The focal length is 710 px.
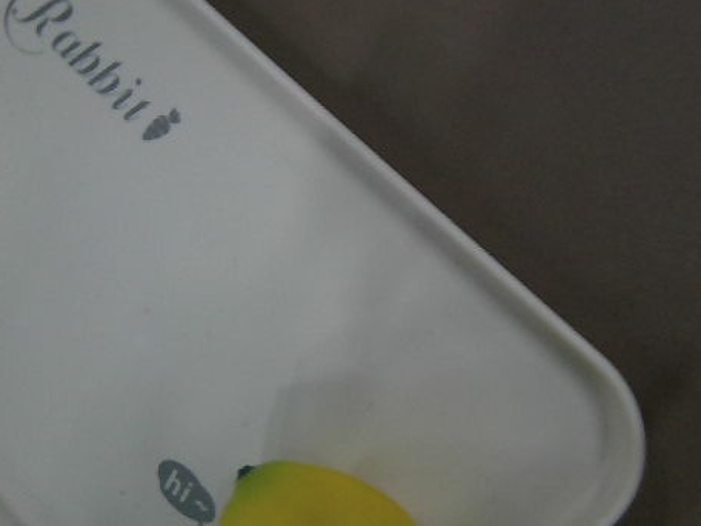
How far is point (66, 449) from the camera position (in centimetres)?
28.2

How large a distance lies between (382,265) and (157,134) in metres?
0.10

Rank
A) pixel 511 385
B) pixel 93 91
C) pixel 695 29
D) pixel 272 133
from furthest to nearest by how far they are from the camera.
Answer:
pixel 93 91
pixel 272 133
pixel 511 385
pixel 695 29

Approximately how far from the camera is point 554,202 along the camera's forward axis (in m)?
0.21

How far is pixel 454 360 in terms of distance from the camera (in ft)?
0.72

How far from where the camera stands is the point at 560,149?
0.21 m

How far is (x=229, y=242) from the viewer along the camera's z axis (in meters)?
0.25

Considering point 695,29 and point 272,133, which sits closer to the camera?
point 695,29

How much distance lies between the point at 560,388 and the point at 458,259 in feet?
0.16

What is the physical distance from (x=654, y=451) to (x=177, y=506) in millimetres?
167

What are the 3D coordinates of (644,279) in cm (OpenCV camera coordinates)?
(8.4, 0.5, 20.0)

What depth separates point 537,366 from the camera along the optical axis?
0.21 metres

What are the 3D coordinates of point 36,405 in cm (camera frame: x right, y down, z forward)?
(-12.4, 5.6, 28.5)

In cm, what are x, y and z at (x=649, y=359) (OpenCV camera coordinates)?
(8.6, 2.8, 20.1)

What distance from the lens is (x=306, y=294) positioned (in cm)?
23.8

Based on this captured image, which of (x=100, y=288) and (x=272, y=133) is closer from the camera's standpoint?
(x=272, y=133)

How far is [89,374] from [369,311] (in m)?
0.12

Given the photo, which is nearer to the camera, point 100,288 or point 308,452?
point 308,452

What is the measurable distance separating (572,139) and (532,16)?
0.124 ft

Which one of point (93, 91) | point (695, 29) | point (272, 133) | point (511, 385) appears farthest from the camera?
point (93, 91)

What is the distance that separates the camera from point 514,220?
21.3 centimetres

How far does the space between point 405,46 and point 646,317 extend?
0.11m

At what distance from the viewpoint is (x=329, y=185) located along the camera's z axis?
0.23 m
